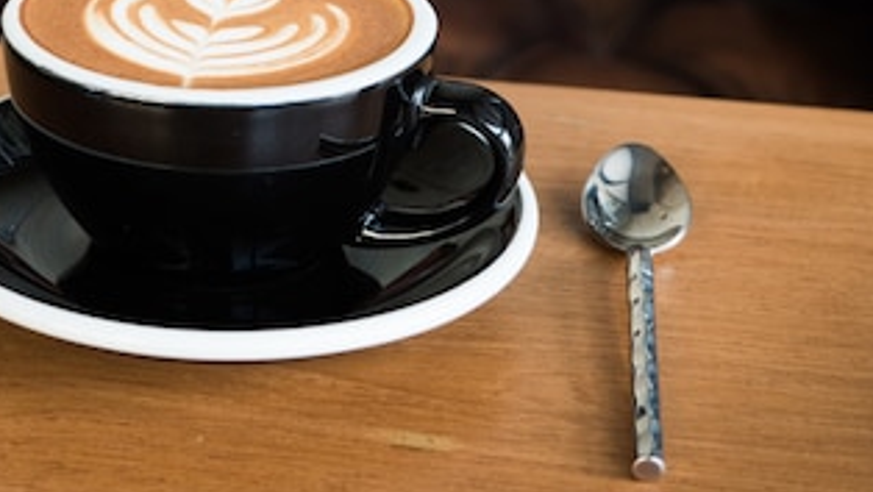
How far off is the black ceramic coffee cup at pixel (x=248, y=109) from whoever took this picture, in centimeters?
About 59.5 centimeters.
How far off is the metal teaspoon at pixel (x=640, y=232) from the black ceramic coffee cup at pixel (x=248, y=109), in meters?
About 0.127 meters, straight-line.
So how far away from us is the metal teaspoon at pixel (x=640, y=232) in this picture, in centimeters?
Depth: 66.4 centimeters.
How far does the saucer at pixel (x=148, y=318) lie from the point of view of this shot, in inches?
It's about 23.8 inches away.
